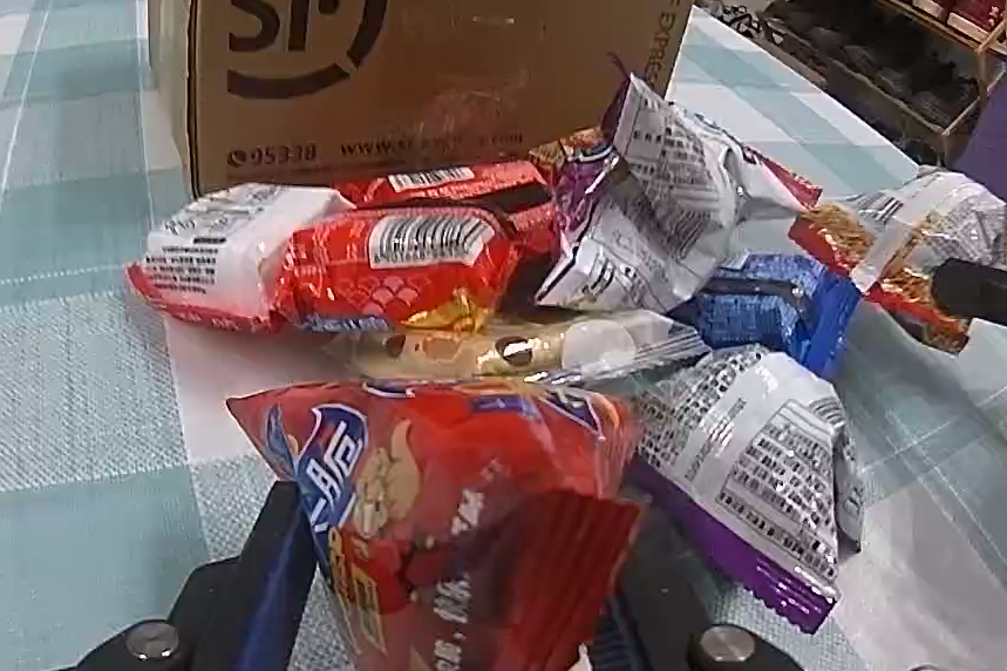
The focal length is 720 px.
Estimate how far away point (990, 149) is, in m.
1.171
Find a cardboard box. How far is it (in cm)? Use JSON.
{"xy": [334, 29], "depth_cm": 21.8}
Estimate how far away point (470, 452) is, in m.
0.080
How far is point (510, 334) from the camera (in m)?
0.175
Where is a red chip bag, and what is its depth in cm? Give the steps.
Pixel: (387, 268)
Opposite edges: (283, 273), (516, 266)
Span in pixels = √((516 − 283)² + (273 − 266)²) = 233 px
True span ≈ 6.1 cm
Distance from the camera = focal length × true span / span in pixels = 720 × 6.1 / 233 = 18.8 cm
